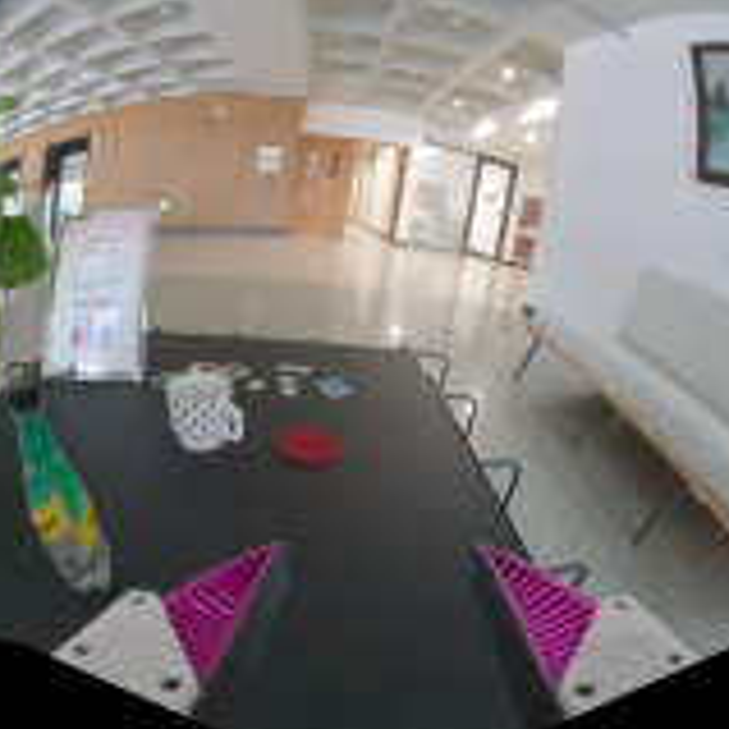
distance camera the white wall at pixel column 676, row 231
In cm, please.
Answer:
about 165 cm
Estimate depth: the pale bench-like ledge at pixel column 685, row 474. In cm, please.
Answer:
about 83 cm
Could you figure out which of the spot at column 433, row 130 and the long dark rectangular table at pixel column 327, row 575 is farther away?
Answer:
the spot at column 433, row 130
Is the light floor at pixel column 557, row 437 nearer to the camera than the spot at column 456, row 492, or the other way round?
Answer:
the spot at column 456, row 492
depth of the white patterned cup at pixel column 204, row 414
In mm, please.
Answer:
about 495 mm
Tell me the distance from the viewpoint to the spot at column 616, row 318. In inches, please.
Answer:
about 89 in
